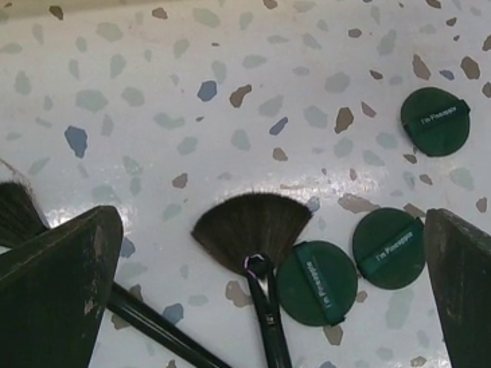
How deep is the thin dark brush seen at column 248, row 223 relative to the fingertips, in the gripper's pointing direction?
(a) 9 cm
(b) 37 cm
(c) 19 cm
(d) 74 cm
(a) 9 cm
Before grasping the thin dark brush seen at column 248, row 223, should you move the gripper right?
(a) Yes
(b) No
(b) No
